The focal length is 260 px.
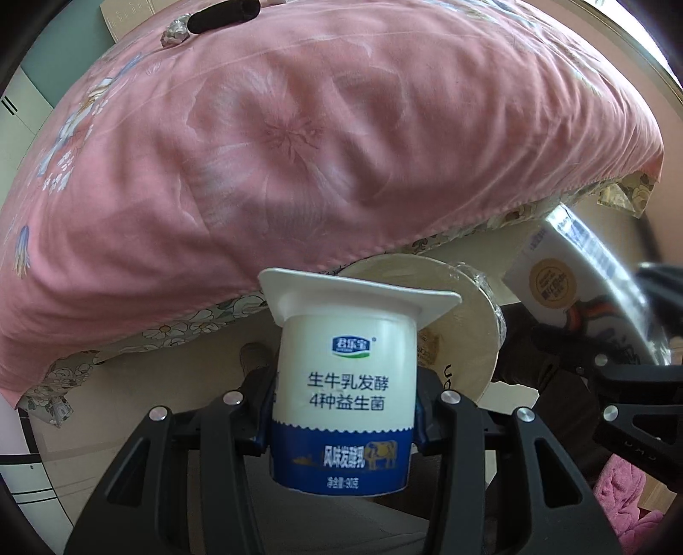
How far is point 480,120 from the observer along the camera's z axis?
14.1cm

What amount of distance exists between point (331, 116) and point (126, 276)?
0.177 m

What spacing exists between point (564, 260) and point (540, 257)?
0.043 ft

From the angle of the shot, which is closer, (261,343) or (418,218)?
(418,218)

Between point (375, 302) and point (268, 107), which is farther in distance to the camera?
point (268, 107)

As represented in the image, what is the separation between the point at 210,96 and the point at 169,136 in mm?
35

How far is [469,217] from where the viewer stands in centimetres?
23.0

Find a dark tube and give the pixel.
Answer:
[224,14]

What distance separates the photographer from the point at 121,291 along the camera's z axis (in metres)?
0.146

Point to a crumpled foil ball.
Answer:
(175, 30)

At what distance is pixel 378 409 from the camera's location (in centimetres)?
6.2

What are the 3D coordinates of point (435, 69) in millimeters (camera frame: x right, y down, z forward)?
(59, -140, 120)

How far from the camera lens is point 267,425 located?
6.8 cm

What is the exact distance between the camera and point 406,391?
69 millimetres

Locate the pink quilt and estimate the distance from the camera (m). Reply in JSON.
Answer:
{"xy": [299, 149], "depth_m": 0.135}

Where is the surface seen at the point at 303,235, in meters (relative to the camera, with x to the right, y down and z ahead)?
(-0.029, -0.035, 0.183)

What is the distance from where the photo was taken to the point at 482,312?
0.320 m

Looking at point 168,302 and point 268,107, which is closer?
point 268,107

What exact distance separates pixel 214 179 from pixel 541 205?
39.6 cm

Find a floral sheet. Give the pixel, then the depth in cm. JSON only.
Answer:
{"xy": [182, 328], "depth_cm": 29.3}

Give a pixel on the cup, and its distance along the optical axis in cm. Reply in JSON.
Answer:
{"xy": [345, 376], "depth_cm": 6.4}

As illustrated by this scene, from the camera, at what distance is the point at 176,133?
0.371 ft
